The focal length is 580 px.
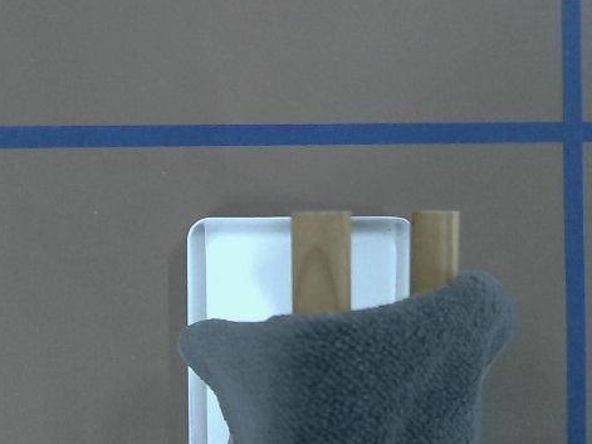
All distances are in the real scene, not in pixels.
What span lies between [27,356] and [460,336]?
206 millimetres

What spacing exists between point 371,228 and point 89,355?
0.144m

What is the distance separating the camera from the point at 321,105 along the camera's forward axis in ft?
0.917

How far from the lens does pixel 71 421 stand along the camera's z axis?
10.38 inches

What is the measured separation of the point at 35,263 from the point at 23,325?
2.9 centimetres

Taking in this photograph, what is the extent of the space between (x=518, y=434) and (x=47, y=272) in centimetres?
24.1

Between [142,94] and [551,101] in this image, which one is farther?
[551,101]

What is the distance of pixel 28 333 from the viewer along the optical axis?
0.262m

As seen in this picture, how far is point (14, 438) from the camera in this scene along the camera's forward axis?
26.1 cm

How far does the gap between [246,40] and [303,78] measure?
3.1 centimetres

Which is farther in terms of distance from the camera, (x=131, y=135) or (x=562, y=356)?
(x=562, y=356)

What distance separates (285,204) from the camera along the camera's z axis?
0.909 ft

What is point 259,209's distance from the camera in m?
0.275

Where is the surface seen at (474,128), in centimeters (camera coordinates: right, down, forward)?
(8.7, -4.5, 28.9)

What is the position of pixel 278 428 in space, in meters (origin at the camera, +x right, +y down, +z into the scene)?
(-0.004, 0.047, 0.131)

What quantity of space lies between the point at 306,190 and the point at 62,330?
130mm

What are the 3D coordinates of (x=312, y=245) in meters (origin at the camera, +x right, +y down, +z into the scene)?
(0.004, 0.006, 0.151)

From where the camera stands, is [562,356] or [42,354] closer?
[42,354]

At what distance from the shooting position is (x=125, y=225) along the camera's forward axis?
268 mm

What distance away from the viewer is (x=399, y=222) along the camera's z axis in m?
0.282

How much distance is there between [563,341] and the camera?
0.293 meters
